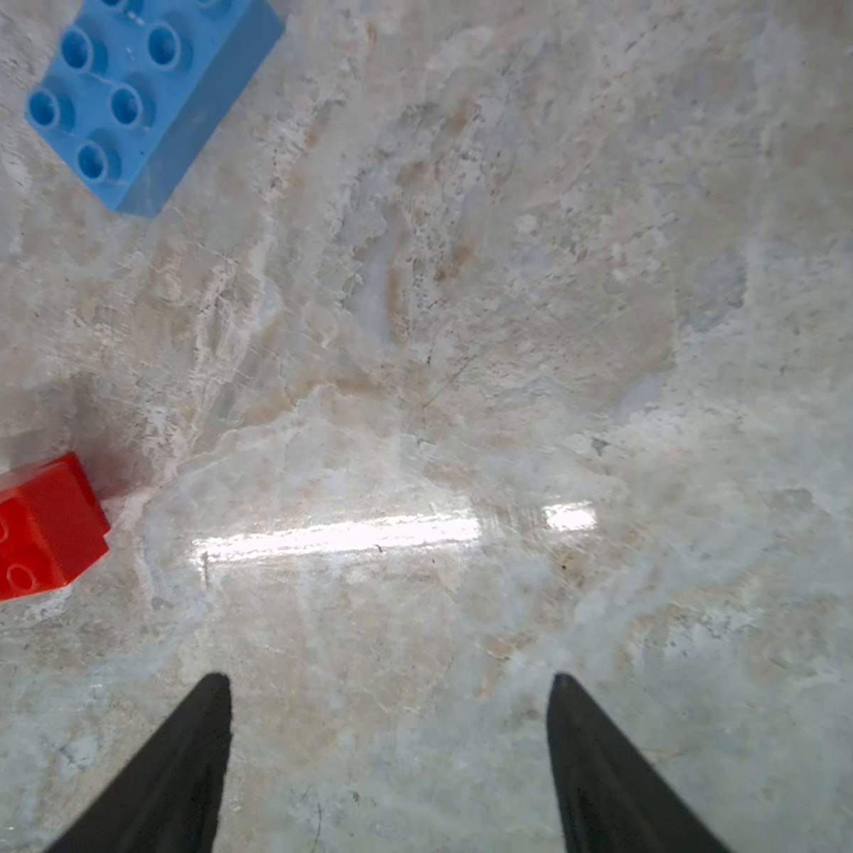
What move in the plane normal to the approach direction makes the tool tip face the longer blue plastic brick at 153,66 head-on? Left: 0.059 metres, then up: 0.109 metres
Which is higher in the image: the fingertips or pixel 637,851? The fingertips
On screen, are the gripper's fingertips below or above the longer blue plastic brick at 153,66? Below
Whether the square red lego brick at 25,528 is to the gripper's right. No
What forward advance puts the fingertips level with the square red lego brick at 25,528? Approx. 0.050 metres
